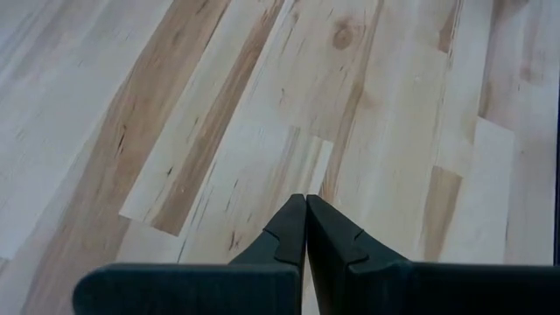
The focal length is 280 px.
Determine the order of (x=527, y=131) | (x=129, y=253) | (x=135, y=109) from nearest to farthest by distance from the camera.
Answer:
(x=129, y=253)
(x=135, y=109)
(x=527, y=131)

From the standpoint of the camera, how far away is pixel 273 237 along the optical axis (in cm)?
6.9

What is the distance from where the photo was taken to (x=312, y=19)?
27.3 centimetres

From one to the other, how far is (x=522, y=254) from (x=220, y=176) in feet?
0.906

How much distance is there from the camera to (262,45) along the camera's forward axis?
0.255 m

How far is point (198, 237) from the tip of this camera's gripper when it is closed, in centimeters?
12.4

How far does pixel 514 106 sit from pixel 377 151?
0.173 meters

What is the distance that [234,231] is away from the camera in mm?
210

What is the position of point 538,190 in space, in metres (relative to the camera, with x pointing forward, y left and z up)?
(0.274, -0.251, -0.029)

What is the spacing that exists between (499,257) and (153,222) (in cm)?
29.0

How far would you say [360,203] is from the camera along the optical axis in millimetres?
235

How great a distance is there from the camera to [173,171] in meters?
0.213

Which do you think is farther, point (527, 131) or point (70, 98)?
point (527, 131)

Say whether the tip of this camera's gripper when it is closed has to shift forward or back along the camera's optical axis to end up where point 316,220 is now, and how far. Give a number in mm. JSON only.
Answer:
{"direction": "back", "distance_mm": 27}

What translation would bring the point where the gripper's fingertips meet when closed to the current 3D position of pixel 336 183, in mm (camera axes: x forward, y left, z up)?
(126, -35, 0)

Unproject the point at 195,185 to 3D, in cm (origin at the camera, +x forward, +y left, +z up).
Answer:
(21.3, 6.5, -1.9)

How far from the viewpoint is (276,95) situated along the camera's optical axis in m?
0.245

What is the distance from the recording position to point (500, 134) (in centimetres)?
28.2

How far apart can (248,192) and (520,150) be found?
0.276 m

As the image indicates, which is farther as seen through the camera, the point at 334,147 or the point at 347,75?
the point at 347,75

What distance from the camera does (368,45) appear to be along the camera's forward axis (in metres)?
0.278

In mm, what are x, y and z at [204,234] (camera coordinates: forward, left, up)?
(206, 57, -54)

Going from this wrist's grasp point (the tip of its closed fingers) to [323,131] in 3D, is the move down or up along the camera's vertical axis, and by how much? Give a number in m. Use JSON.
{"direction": "up", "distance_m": 0.044}

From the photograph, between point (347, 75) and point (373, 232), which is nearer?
point (373, 232)

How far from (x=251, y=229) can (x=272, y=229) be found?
0.145 m

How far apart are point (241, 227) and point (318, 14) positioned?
21.4 cm

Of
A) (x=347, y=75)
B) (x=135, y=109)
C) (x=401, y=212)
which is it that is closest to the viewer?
(x=135, y=109)
